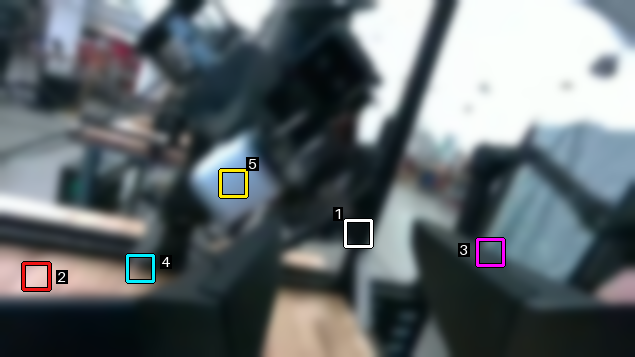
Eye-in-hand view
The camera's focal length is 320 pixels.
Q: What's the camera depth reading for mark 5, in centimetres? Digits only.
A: 13.2
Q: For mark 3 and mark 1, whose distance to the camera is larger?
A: mark 1
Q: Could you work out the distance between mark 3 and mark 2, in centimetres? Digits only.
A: 60.9
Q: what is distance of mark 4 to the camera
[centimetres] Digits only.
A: 56.2
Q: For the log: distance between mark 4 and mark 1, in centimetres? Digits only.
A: 41.7
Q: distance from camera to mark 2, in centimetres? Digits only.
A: 46.4
